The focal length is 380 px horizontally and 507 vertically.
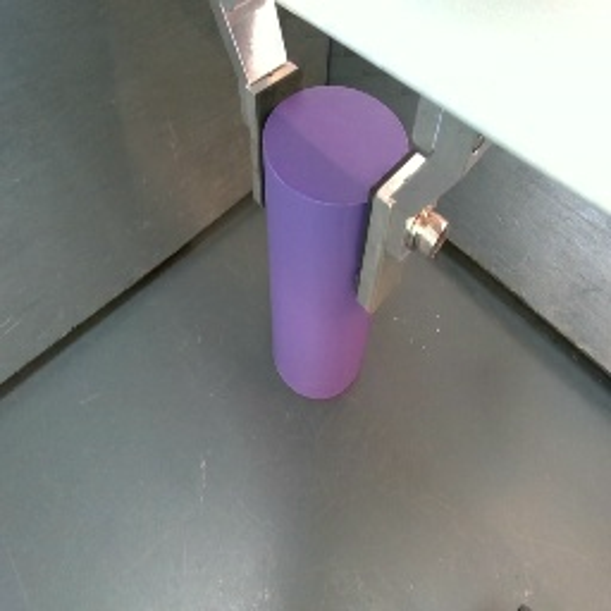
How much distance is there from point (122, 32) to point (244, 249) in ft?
0.360

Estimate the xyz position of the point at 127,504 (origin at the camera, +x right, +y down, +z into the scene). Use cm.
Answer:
(-7.7, 6.7, 16.8)

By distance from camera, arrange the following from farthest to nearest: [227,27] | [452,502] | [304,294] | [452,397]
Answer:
[452,397]
[452,502]
[304,294]
[227,27]

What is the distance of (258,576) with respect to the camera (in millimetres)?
157

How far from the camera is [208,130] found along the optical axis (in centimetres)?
22.9

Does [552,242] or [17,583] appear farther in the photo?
[552,242]

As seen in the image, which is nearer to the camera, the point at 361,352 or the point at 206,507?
the point at 206,507

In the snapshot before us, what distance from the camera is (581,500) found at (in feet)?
0.576

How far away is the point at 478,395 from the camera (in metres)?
0.198

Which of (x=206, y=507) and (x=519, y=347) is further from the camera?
(x=519, y=347)

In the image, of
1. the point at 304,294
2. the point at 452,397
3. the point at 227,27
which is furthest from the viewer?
the point at 452,397

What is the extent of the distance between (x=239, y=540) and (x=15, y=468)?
10.9cm

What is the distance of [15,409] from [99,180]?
97mm

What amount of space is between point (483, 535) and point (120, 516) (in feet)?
0.535

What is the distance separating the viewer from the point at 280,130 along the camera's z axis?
139mm

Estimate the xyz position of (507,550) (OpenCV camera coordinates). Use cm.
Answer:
(9.3, 8.1, 16.5)

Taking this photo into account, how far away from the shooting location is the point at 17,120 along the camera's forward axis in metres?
0.178

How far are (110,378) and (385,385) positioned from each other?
144 mm

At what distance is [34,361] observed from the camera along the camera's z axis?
197 mm

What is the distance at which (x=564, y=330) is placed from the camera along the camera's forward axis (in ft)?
0.662

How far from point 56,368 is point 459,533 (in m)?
0.210

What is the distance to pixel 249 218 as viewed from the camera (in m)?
0.248

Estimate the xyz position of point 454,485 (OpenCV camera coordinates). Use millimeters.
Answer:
(74, 63, 177)
